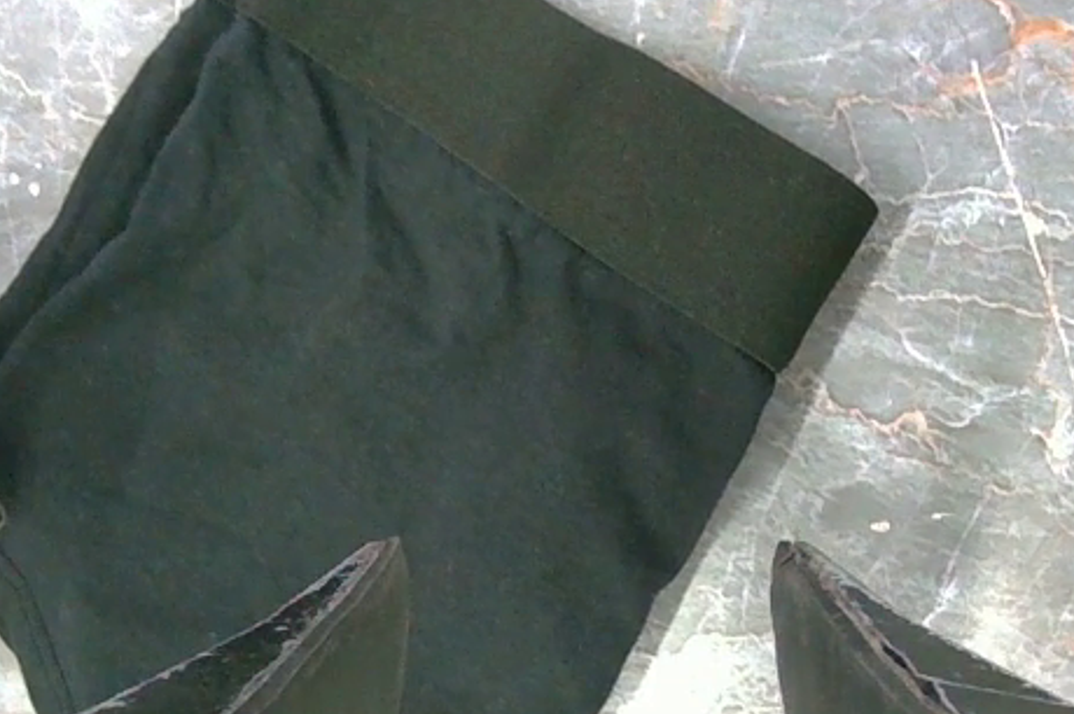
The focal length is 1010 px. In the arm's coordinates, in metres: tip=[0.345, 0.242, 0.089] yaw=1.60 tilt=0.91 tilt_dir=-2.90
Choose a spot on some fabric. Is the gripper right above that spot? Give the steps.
Fabric: at (416, 295)
Where the gripper would land: (683, 524)
Error right in the image ≈ -0.064 m
Error up in the image ≈ 0.053 m
Image right, in the arm's axes = (cos(yaw), sin(yaw)) = (cos(1.60), sin(1.60)) = (-0.029, 1.000)
Image up, in the arm's axes = (-sin(yaw), cos(yaw)) = (-1.000, -0.029)
Move = error right × image right + error up × image up = -0.064 × (-0.029, 1.000) + 0.053 × (-1.000, -0.029) = (-0.051, -0.066) m
Goal = tip + move = (0.345, 0.242) + (-0.051, -0.066) = (0.294, 0.176) m
Length of the move = √((-0.051)² + (-0.066)²) = 0.083 m
Lined up (within 0.02 m)? 0.083 ≥ 0.02, so no
